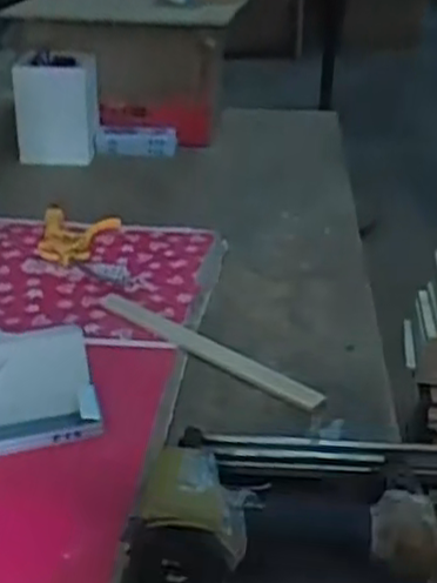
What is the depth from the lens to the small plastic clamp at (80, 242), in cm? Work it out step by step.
Edges: (44, 212), (120, 228)
Real span across the line of sight ~ 9.7 cm
Span in the image = sqrt((120 - 44)**2 + (228 - 212)**2) = 78 px
Focal length ~ 830 px
Distance = focal length * real span / span in the image = 830 * 9.7 / 78 = 103.2 cm
